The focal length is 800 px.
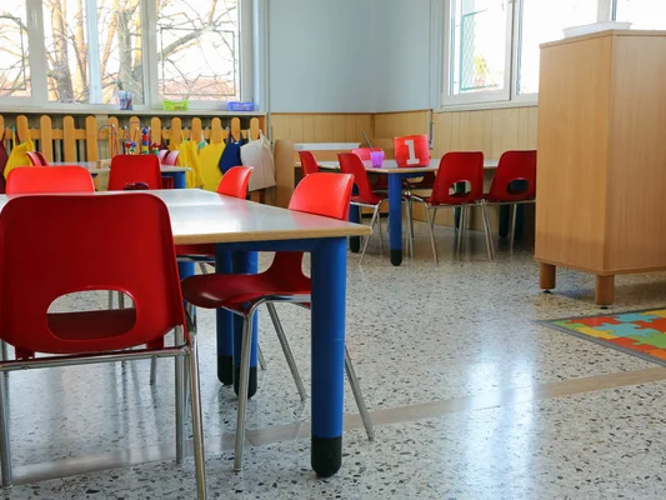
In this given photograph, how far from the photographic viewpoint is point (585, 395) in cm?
261

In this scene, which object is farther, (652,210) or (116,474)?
(652,210)

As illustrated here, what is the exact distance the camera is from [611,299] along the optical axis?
13.0 feet

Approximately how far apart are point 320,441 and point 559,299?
8.07ft

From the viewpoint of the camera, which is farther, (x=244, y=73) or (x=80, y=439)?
(x=244, y=73)

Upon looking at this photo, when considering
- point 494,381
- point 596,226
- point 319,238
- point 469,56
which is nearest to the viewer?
point 319,238

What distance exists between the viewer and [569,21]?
593 cm

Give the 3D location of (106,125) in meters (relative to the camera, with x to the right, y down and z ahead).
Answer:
(-2.02, -1.11, 7.13)

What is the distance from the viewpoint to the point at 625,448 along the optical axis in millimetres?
2179

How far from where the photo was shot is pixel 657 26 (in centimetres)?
523

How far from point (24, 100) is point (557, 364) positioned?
5.78 m

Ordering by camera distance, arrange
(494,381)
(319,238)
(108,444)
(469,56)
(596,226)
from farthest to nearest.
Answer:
(469,56)
(596,226)
(494,381)
(108,444)
(319,238)

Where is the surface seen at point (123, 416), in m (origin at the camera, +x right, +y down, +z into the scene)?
(-0.64, 0.51, 2.43)

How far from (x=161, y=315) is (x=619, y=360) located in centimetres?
199

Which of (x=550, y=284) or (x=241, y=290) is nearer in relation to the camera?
(x=241, y=290)

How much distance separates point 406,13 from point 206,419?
6208mm

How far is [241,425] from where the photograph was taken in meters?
2.05

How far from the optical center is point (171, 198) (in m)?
2.75

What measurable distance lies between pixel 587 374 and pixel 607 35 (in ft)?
5.66

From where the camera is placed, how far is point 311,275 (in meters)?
1.91

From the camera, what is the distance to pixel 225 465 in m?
2.07

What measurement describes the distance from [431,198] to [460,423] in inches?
124

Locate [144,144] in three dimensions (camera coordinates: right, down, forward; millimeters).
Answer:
(-1326, -742, 5610)
